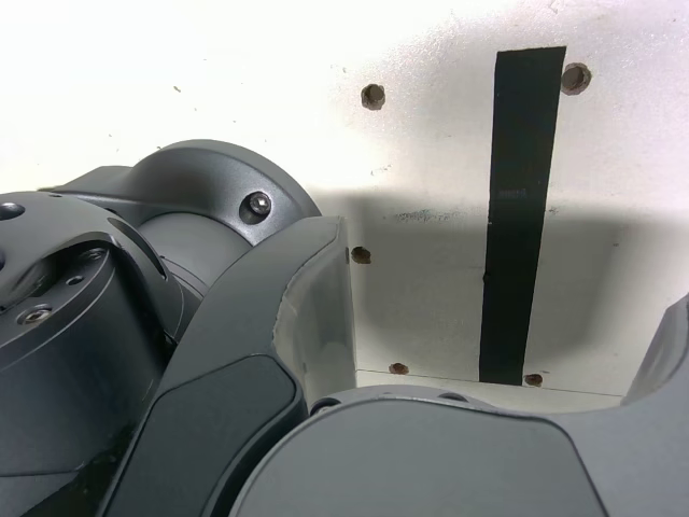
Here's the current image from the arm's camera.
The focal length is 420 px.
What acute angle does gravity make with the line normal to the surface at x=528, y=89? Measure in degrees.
0°
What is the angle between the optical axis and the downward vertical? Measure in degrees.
35°
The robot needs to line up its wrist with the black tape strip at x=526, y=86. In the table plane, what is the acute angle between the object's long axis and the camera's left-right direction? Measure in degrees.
83°
